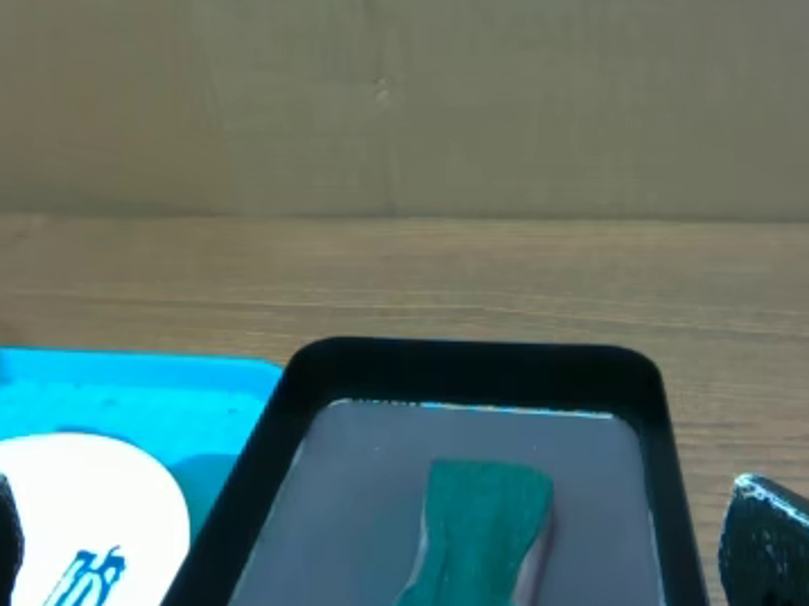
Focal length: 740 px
How deep is the green sponge relative to the fingertips, in the gripper's pointing direction?
1. 24 cm 2. 52 cm 3. 5 cm 4. 11 cm
4
What left-right and up-down translation of the end effector aligns it with the green sponge, leaving depth alone?
1. 4 cm left / 15 cm down 2. 4 cm right / 15 cm up 3. 4 cm left / 15 cm up 4. 4 cm right / 15 cm down
4
